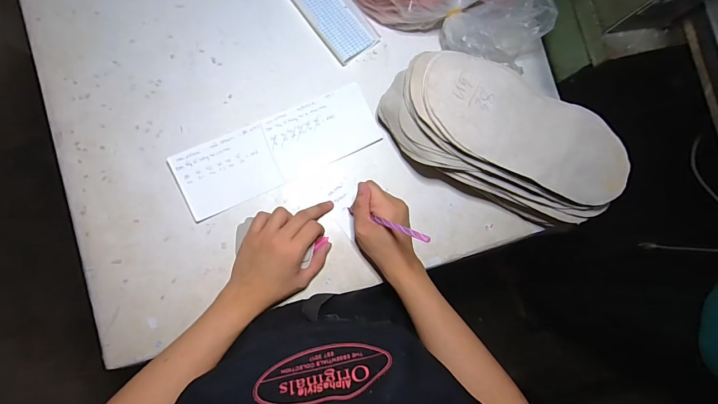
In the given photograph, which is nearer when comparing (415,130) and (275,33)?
(415,130)

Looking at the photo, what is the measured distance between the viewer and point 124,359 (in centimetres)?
44.2

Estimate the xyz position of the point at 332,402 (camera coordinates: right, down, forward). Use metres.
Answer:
(-0.021, 0.160, 0.275)

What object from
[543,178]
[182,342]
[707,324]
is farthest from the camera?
[707,324]

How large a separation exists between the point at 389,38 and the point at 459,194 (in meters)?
0.272

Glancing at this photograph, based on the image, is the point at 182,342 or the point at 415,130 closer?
the point at 182,342

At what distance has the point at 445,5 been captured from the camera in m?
0.485

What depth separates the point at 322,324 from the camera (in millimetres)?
366

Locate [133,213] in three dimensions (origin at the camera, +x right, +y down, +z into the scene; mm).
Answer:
(-306, 15, 465)

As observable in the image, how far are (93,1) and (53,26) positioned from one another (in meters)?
0.062

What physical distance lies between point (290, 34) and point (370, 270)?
373 millimetres

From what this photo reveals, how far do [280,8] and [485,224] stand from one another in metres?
0.453

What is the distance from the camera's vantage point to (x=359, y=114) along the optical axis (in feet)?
1.703

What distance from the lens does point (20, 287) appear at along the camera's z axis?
1207 mm

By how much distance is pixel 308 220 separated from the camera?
0.458m

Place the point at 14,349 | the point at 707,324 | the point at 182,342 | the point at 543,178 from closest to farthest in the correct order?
the point at 182,342 < the point at 543,178 < the point at 707,324 < the point at 14,349

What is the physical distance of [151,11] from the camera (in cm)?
49.1

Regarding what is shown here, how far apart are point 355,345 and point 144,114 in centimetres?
42.2

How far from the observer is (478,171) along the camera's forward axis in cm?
45.8

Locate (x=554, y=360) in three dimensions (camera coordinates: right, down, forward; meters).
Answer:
(0.701, 0.568, 1.234)

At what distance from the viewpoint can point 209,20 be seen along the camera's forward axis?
0.504m

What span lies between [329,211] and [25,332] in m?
1.401

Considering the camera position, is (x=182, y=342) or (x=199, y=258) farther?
(x=199, y=258)
